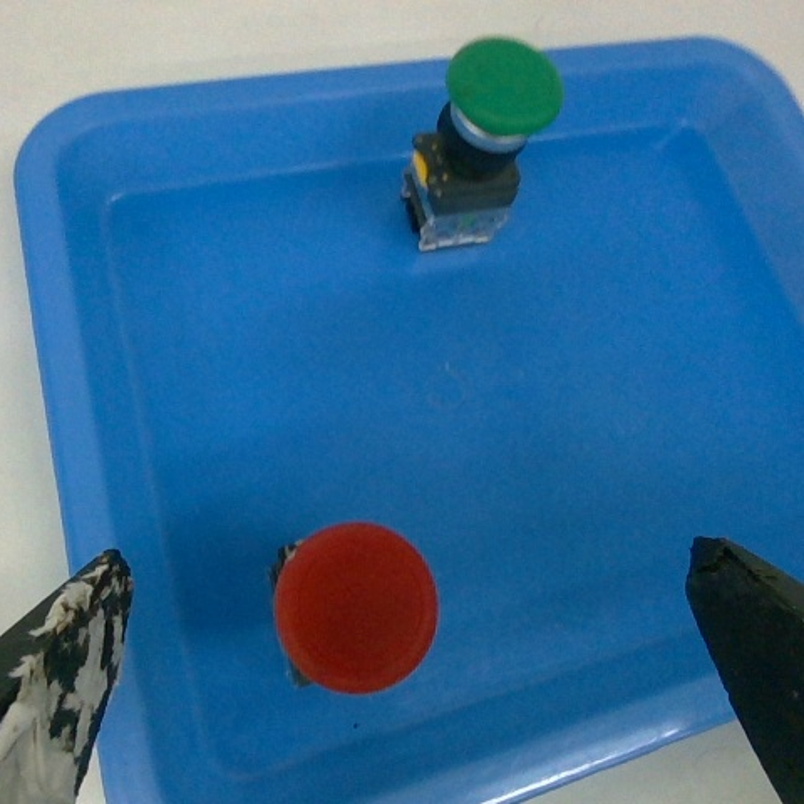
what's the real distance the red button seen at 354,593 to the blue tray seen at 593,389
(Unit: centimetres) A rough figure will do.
16 cm
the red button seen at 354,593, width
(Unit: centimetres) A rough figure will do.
4 cm
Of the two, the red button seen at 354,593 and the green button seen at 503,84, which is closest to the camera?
The red button
